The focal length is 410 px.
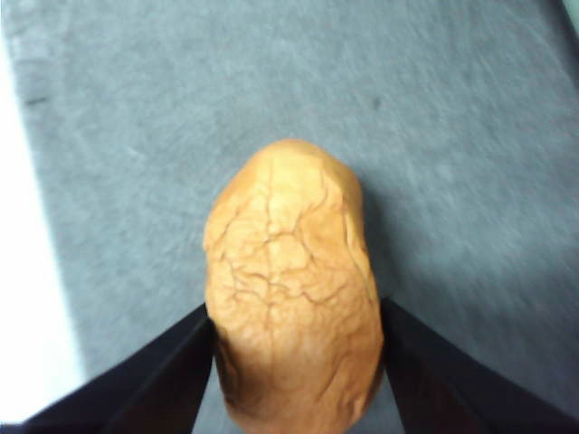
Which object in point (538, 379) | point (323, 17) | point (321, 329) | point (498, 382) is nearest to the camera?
point (498, 382)

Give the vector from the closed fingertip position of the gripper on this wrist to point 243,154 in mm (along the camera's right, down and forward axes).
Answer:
(-23, -55, 44)

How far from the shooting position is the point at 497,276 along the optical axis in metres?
0.153

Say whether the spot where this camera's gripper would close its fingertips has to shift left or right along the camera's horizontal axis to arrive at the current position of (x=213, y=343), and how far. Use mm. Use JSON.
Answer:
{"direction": "left", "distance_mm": 24}

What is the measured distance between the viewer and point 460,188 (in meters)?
0.158

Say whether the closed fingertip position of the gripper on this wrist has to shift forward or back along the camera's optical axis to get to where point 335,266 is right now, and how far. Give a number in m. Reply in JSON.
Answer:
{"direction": "back", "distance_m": 0.019}

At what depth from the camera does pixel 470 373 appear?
0.080 m

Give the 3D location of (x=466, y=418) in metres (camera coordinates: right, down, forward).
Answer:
(0.029, 0.035, 0.071)

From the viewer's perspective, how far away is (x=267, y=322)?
10.0 cm

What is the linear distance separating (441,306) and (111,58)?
0.171 meters

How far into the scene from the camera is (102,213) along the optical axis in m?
0.168

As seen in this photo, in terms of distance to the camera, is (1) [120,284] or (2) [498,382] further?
(1) [120,284]

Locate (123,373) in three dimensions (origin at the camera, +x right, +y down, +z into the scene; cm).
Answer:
(-3.5, 3.2, 8.2)

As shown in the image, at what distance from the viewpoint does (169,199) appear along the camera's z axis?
0.547ft

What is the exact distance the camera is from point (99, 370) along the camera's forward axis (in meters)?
0.159

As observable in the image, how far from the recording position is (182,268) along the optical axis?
162 mm

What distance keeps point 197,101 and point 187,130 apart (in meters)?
0.013

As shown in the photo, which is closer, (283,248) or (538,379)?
(283,248)

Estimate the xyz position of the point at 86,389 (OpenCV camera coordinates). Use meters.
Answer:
(-0.039, 0.033, 0.077)

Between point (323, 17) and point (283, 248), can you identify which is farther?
point (323, 17)

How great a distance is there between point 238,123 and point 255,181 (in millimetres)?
63

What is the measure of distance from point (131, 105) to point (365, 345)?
0.139 metres

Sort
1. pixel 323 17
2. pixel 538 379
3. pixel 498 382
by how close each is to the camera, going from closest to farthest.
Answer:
pixel 498 382 < pixel 538 379 < pixel 323 17

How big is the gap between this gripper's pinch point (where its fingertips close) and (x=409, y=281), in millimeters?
53

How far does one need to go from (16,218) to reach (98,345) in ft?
0.210

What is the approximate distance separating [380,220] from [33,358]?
147 millimetres

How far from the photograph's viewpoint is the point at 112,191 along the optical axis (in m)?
0.169
